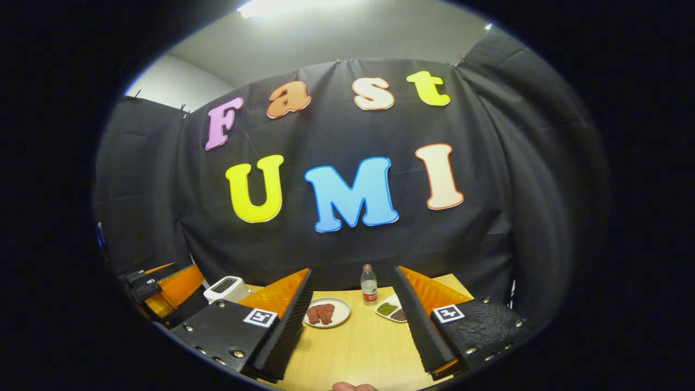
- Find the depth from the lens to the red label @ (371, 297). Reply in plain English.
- From where the picture was taken, the red label @ (371, 297) is about 55.6 cm away.
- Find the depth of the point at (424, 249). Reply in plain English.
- From where the picture was taken, the point at (424, 249) is about 65.5 cm away.
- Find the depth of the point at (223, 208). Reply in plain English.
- From where the picture was taken, the point at (223, 208) is about 69.3 cm away.
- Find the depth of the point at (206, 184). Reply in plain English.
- From where the picture was taken, the point at (206, 184) is about 67.1 cm away.
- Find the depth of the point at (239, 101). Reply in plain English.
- From where the picture was taken, the point at (239, 101) is about 73.8 cm away.
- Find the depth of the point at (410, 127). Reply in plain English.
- From where the picture was taken, the point at (410, 127) is about 65.9 cm away.
